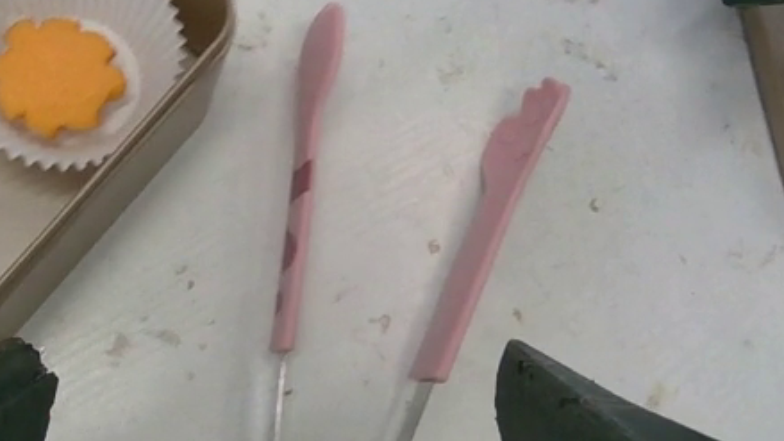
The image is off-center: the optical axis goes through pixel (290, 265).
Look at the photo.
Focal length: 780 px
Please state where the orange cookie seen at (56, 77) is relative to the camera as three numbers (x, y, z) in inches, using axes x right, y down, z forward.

(-3.1, -2.5, 10.2)

